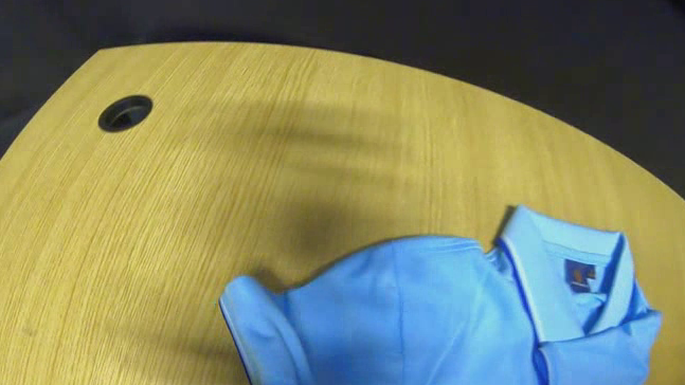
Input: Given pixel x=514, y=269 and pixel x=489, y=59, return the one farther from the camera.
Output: pixel x=489, y=59
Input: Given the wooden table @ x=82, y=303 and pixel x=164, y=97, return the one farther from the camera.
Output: pixel x=164, y=97
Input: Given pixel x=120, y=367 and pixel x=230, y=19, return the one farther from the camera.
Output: pixel x=230, y=19
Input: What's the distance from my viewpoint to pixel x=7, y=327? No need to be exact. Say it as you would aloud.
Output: one hundred fifty-one millimetres
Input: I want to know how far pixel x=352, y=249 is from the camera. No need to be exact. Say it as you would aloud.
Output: two hundred thirty-nine millimetres
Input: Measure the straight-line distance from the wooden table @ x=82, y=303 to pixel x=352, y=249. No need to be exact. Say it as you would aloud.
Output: two hundred eight millimetres
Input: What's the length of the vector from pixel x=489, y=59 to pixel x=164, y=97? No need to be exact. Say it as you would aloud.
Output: three hundred seventy millimetres
